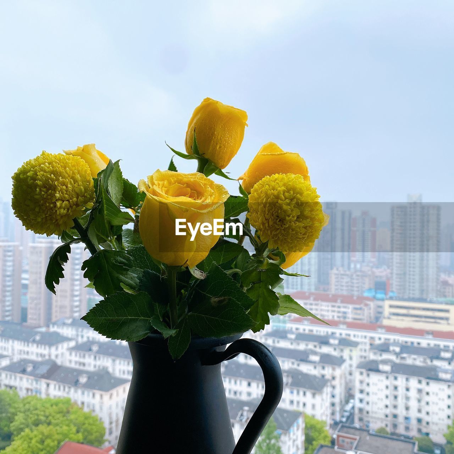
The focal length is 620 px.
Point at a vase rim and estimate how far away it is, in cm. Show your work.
Location: (194, 341)
Endpoints: (134, 343), (243, 333)
Apparent size = √((243 - 134)² + (343 - 333)²) = 109 px
Real size ≈ 8.4 cm
Depth = focal length · real size / apparent size = 620 · 8.4 / 109 = 47.8 cm
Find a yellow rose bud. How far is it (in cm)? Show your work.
Location: (176, 206)
Endpoints: (170, 264), (187, 173)
Apparent size = √((187 - 170)² + (264 - 173)²) = 93 px
Real size ≈ 6.5 cm
Depth = focal length · real size / apparent size = 620 · 6.5 / 93 = 43.3 cm
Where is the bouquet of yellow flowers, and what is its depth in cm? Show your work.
Location: (178, 232)
Endpoints: (17, 216), (316, 238)
Apparent size = √((316 - 17)² + (238 - 216)²) = 300 px
Real size ≈ 22.2 cm
Depth = focal length · real size / apparent size = 620 · 22.2 / 300 = 45.9 cm
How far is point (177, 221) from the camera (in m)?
0.433
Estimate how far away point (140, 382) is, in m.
0.495
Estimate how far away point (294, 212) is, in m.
0.444
